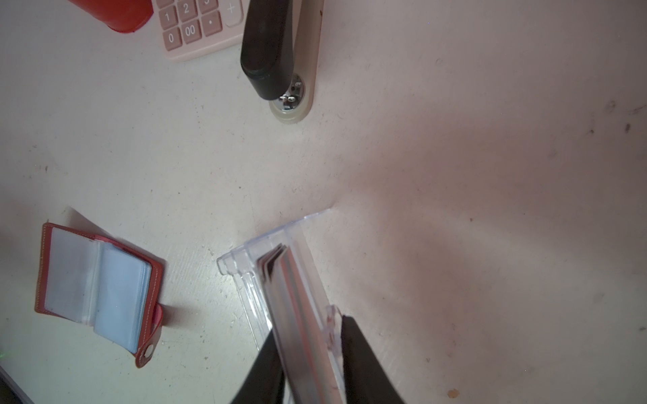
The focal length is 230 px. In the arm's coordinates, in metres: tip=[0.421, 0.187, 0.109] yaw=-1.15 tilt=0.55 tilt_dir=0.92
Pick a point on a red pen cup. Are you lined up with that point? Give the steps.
Red pen cup: pixel (124, 15)
Going straight down, the gripper lands at: (340, 268)
Offset right in the image ≈ -0.207 m
Offset up in the image ≈ 0.223 m
Image right, in the arm's axes = (cos(yaw), sin(yaw)) = (cos(-1.15), sin(-1.15)) = (0.408, -0.913)
Image up, in the arm's axes = (-sin(yaw), cos(yaw)) = (0.913, 0.408)
Move = offset right * image right + offset up * image up = -0.207 * (0.408, -0.913) + 0.223 * (0.913, 0.408) = (0.119, 0.280) m
Target = tip + move = (0.421, 0.187) + (0.119, 0.280) = (0.540, 0.467) m
Length of the move = sqrt(0.119^2 + 0.280^2) = 0.304 m
Lined up (within 0.02 m)? 0.304 >= 0.02, so no
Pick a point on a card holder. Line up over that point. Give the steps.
Card holder: pixel (99, 281)
Going straight down, the gripper lands at: (340, 268)
Offset right in the image ≈ -0.269 m
Offset up in the image ≈ -0.032 m
Image right, in the arm's axes = (cos(yaw), sin(yaw)) = (cos(-1.15), sin(-1.15)) = (0.408, -0.913)
Image up, in the arm's axes = (-sin(yaw), cos(yaw)) = (0.913, 0.408)
Move = offset right * image right + offset up * image up = -0.269 * (0.408, -0.913) + (-0.032) * (0.913, 0.408) = (-0.139, 0.233) m
Target = tip + move = (0.421, 0.187) + (-0.139, 0.233) = (0.282, 0.420) m
Length of the move = sqrt((-0.139)^2 + 0.233^2) = 0.271 m
Lined up before the move (within 0.02 m)? 0.271 >= 0.02, so no
